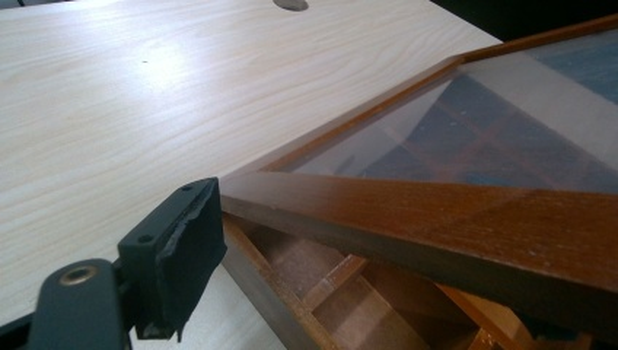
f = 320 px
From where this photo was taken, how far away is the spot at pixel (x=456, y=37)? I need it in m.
0.469 m
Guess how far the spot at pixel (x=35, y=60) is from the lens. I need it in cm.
27.1 cm
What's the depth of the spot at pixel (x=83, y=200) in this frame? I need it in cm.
20.2 cm
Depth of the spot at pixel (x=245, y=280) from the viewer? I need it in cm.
16.7 cm
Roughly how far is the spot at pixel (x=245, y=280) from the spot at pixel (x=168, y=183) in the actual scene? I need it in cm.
9.9 cm
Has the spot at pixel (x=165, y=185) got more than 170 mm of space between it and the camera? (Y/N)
Y
